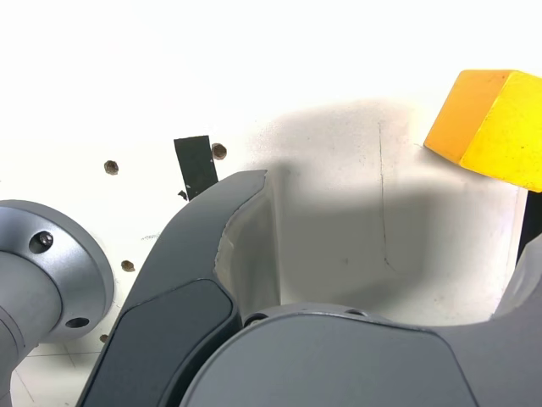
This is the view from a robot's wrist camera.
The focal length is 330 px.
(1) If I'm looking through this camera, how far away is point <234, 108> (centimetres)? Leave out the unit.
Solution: 17.5
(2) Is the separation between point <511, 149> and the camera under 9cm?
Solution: No
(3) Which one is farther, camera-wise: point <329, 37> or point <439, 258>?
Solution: point <439, 258>
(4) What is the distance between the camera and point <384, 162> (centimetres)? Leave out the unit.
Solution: 18.1
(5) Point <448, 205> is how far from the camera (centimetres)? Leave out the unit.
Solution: 18.8
